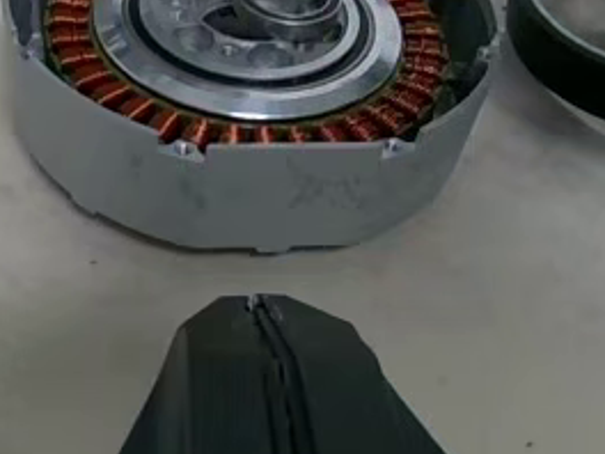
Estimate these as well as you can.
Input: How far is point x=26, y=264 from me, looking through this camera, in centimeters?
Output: 15.4 cm
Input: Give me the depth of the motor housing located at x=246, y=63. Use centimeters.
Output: 16.4 cm
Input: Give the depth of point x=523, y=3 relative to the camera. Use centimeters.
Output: 21.2 cm
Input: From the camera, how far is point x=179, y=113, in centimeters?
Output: 15.4 cm
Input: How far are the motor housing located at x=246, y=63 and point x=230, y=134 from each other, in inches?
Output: 0.7 in
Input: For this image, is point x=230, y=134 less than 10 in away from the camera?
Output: yes
